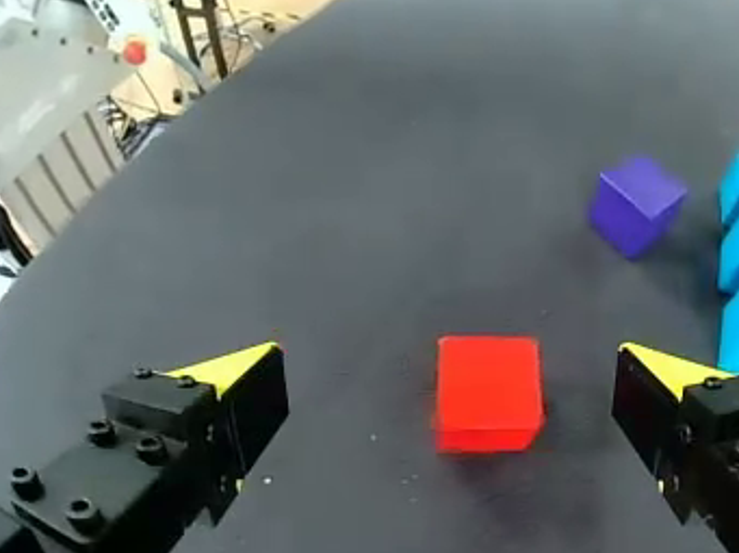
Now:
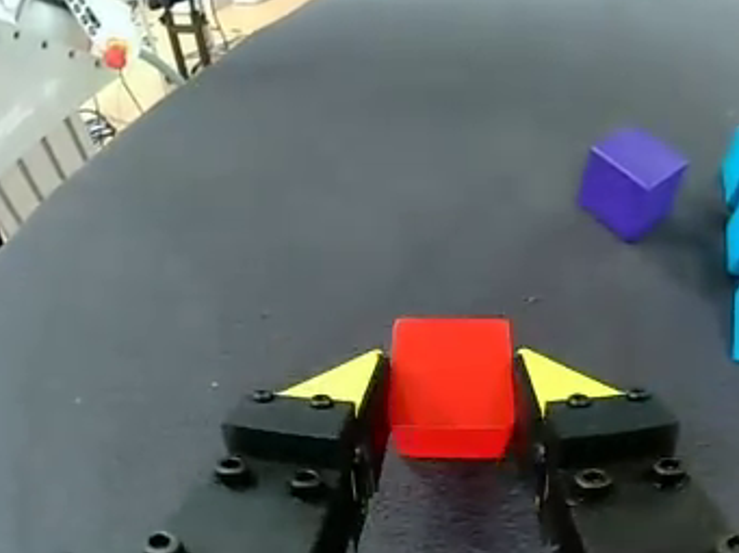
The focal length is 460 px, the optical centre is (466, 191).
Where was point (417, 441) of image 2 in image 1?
[458, 438]
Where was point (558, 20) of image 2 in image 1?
[570, 29]
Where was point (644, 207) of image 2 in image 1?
[646, 229]
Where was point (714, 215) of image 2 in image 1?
[709, 233]
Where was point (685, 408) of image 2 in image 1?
hidden
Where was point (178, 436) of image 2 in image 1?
hidden
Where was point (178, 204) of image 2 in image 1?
[215, 215]
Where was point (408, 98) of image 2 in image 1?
[429, 112]
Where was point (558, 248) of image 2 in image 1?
[567, 264]
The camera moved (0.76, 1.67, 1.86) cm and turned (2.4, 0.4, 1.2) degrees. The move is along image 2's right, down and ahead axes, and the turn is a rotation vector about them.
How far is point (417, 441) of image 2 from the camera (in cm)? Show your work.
In image 1: (458, 438)
Lens distortion: too large to triangulate
Depth ≈ 9.7 cm
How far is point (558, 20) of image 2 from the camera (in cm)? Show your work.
In image 1: (570, 29)
Lens distortion: too large to triangulate
Depth ≈ 35.2 cm
